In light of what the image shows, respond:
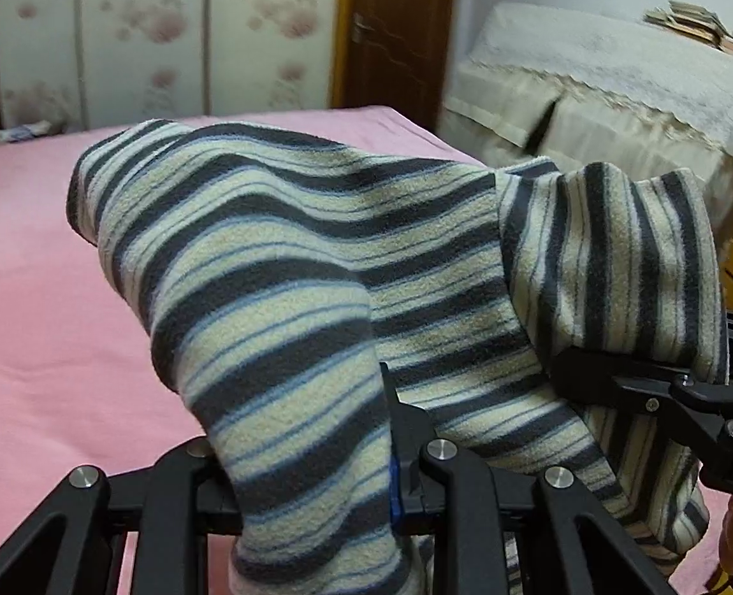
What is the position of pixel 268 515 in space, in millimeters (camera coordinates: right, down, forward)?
(-19, 45, 70)

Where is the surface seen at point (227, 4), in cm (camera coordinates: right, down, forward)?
(-66.6, -151.8, 151.5)

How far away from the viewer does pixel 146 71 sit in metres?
1.577

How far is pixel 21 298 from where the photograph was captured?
1.482ft

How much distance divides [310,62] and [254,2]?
0.479m

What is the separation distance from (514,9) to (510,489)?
2301 mm

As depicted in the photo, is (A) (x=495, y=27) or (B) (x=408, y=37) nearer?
(A) (x=495, y=27)

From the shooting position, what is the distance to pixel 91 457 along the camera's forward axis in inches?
12.19

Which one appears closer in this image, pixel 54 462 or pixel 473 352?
pixel 473 352

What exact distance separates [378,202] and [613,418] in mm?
130

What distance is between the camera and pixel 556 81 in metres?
1.322

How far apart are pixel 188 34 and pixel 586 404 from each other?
2220 mm

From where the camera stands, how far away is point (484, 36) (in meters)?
1.742

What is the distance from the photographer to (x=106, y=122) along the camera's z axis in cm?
165.9

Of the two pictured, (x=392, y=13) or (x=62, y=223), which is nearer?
(x=62, y=223)

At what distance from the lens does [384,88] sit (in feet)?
8.982

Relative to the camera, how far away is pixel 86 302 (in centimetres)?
47.7

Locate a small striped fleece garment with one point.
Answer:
[317,265]
